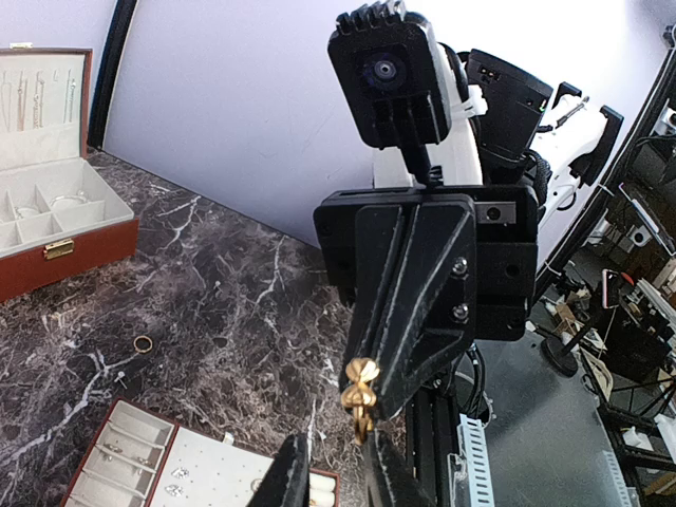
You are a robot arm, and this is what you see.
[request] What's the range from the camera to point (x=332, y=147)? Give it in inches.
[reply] 25.0 inches, roughly.
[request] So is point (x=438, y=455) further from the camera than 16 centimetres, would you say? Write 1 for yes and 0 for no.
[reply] 1
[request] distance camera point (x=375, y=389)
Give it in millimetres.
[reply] Point (x=375, y=389) sits about 91 millimetres away.
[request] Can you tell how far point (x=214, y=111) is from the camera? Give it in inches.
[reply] Depth: 24.8 inches.
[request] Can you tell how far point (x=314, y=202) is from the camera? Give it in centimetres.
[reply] About 69.0 centimetres.
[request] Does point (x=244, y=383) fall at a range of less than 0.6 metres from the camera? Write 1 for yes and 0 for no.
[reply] 1
